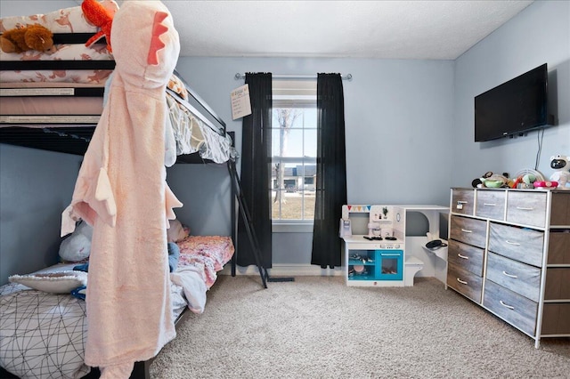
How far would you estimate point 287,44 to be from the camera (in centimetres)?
250

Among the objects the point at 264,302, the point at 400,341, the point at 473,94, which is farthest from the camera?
the point at 473,94

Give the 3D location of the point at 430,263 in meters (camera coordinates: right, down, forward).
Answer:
(1.72, 0.88, 2.75)

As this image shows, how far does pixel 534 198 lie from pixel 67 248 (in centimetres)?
332

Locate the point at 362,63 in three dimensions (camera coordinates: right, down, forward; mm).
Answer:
(925, -1496, 2768)

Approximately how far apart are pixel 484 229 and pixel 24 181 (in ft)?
11.5

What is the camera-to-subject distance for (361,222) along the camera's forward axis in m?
2.78

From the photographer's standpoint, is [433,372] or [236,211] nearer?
[433,372]

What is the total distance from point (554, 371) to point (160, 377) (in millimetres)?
2267

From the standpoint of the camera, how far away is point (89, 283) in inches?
29.0

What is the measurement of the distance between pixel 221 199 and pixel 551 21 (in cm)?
329

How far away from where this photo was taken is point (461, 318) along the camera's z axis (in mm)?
1887

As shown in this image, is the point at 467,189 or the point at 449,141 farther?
the point at 449,141

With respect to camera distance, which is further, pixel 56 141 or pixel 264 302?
pixel 264 302

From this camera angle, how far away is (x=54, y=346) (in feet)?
3.01

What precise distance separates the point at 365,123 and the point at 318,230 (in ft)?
4.60

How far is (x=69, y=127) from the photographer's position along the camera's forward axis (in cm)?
103

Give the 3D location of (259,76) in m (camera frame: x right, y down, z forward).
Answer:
(-0.29, -1.30, 2.67)

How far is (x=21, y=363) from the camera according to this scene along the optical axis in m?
0.90

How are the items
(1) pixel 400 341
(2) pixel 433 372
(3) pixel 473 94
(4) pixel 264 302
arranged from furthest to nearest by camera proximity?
(3) pixel 473 94 > (4) pixel 264 302 > (1) pixel 400 341 > (2) pixel 433 372

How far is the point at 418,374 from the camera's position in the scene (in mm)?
1330

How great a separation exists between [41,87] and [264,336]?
1.81 meters

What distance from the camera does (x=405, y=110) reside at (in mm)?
2795
